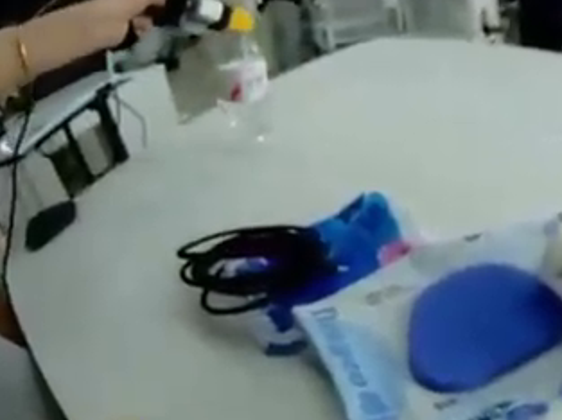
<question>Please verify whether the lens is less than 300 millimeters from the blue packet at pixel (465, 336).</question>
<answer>yep</answer>
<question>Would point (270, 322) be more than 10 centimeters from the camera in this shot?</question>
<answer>yep</answer>
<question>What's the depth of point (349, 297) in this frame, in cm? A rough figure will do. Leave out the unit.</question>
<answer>22</answer>
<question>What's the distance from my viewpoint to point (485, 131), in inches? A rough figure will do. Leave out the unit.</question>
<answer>16</answer>
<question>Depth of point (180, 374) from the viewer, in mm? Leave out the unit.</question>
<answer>235</answer>
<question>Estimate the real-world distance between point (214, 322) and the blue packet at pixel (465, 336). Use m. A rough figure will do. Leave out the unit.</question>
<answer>0.17</answer>
